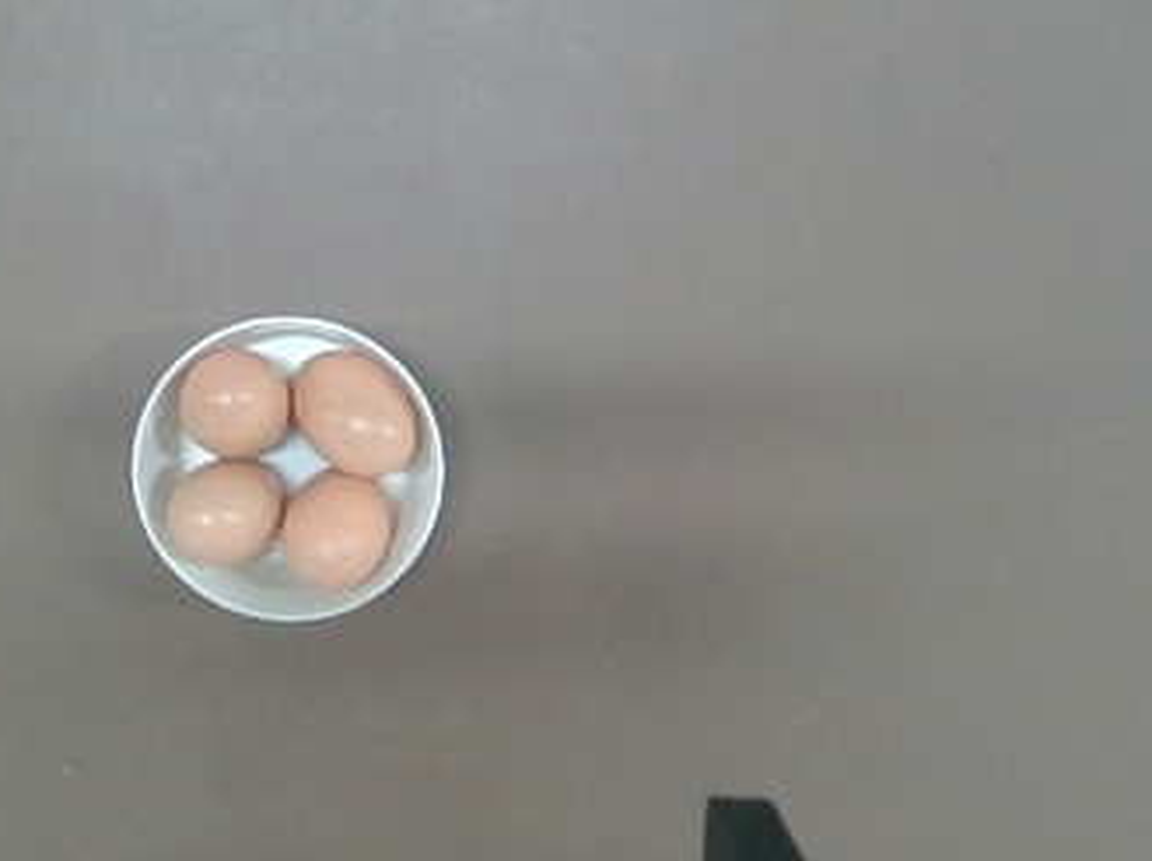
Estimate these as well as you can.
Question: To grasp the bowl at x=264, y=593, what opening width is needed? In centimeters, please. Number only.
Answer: 12.0

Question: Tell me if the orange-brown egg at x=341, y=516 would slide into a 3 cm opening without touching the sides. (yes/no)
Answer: No.

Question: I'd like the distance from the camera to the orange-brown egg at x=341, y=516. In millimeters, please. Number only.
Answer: 523

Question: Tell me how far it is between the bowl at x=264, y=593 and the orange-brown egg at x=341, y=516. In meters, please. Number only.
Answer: 0.044

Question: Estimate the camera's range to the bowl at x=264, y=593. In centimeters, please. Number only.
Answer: 53.1

